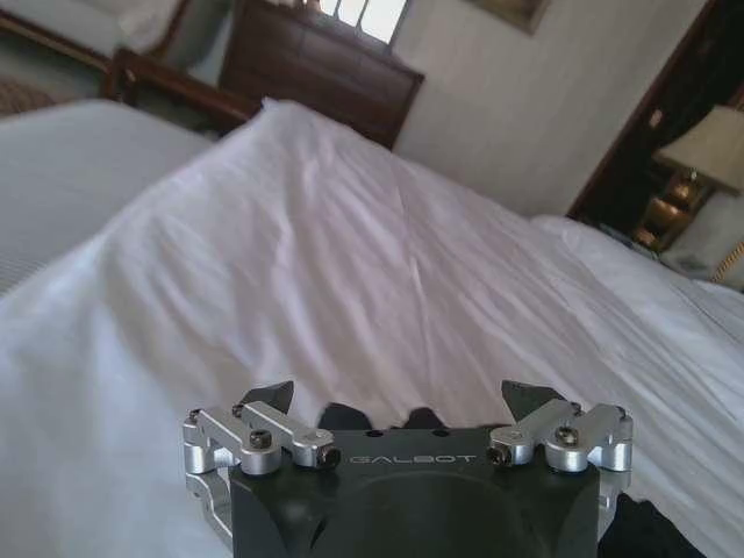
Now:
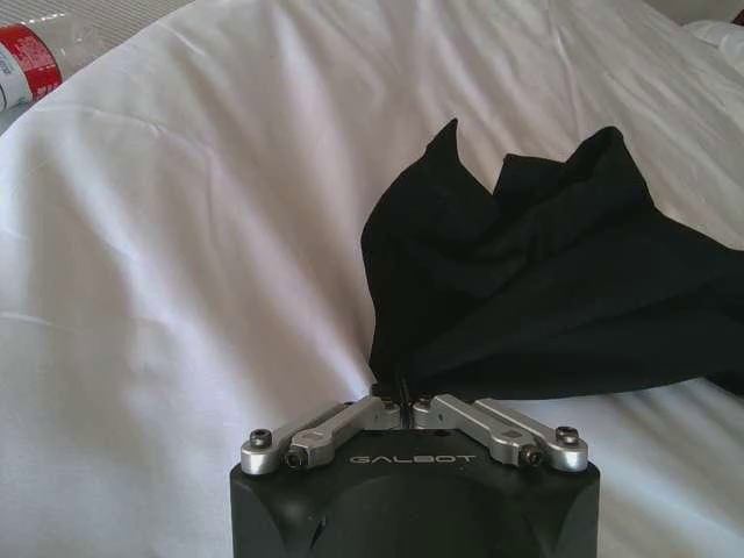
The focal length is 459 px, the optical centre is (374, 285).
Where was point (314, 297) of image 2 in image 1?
out of view
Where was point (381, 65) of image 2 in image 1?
[217, 350]
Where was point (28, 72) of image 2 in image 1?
out of view
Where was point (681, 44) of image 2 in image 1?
[530, 244]
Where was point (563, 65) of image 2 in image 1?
[417, 300]
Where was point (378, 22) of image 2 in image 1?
[226, 289]
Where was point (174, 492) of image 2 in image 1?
out of view
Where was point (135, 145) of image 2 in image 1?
out of view
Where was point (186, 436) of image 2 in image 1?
out of view
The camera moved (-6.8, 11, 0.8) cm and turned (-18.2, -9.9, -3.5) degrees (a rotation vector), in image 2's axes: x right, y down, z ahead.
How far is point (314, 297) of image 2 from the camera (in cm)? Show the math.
Match in image 1: out of view, so can't triangulate
Depth by eye ≈ 19.9 cm
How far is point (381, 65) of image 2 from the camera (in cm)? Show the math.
Match in image 1: (217, 350)
Lens distortion: small
With the camera's turn undone = (217, 350) rotated by (18.2, 9.9, 3.5) degrees = (302, 196)
Disparity in y = 196 − 65 = 131 px
Pixels from centre = 196 − 285 = -89 px
Depth = (focal length × move down − pixels from centre × move ahead) / disparity = (459 × 11 − (-89) × 0.8) / 131 = (5049 − (-71.2)) / 131 = 5120.2 / 131 = 39.1 cm
